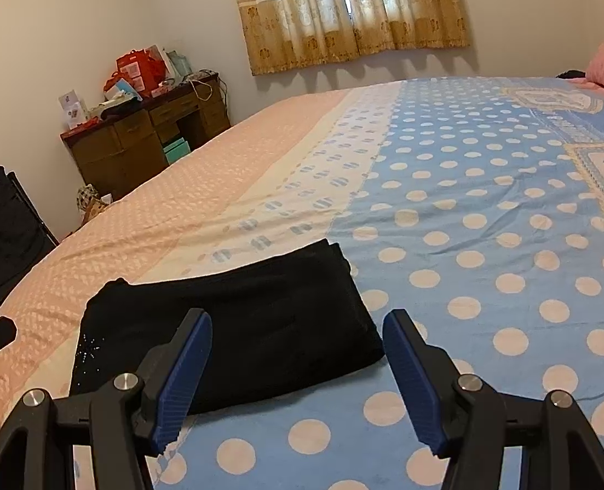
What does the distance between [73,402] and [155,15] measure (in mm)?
3139

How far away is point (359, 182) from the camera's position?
542 millimetres

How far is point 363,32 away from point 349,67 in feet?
0.944

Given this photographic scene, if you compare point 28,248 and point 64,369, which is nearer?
point 64,369

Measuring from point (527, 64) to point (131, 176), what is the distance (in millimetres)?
2566

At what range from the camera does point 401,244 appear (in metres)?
0.385

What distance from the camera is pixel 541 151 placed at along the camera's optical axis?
0.488 meters

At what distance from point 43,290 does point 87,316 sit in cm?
26.7

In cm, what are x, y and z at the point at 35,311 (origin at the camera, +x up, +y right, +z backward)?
(-11.1, -41.1, -39.6)

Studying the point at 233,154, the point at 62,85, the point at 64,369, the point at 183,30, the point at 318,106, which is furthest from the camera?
the point at 183,30

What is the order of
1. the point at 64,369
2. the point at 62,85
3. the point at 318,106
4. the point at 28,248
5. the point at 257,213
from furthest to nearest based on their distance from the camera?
the point at 62,85 → the point at 28,248 → the point at 318,106 → the point at 257,213 → the point at 64,369

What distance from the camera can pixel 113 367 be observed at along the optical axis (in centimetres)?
25.2

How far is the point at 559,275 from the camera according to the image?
27.0 centimetres

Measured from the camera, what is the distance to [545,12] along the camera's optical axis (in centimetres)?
131.0

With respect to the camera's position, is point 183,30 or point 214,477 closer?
point 214,477

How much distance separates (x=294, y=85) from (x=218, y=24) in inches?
31.40

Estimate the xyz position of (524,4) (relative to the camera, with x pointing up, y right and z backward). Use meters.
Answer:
(1.473, 1.417, -1.345)

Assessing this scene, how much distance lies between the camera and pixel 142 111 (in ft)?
5.711

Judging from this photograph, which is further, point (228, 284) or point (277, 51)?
point (277, 51)

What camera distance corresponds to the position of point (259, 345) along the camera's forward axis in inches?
10.76

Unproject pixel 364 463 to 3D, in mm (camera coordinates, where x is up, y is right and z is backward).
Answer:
(-147, 42, -189)

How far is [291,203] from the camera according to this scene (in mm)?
534

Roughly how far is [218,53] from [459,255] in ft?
8.450
